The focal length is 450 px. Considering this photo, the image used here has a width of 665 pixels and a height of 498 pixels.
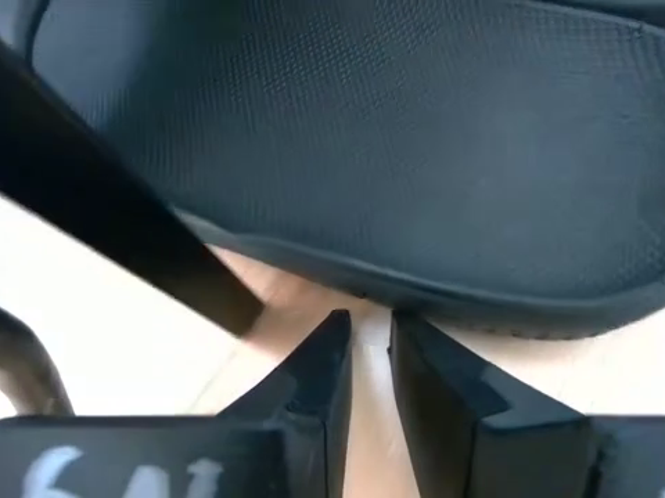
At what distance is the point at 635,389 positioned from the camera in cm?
9.8

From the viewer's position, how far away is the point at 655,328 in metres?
0.102

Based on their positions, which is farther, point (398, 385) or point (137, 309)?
point (137, 309)

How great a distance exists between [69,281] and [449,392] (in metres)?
0.110

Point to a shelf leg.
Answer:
[96,194]

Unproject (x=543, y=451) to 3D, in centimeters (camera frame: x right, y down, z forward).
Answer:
(2.1, 2.0, 4.3)

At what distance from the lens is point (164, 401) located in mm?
111

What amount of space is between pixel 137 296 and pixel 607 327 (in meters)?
0.118

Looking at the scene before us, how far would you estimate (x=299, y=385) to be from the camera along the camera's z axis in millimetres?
68

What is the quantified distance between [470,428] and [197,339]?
0.077m

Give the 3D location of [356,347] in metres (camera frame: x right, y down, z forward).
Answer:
(0.006, 0.025, 0.115)

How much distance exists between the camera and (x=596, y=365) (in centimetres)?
10.2

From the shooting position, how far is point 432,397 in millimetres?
74

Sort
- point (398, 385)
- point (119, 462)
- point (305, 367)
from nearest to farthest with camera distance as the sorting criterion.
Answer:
point (119, 462) → point (305, 367) → point (398, 385)

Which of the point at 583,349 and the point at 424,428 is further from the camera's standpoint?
the point at 583,349

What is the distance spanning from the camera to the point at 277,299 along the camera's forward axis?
0.388ft

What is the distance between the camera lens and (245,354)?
0.113 meters
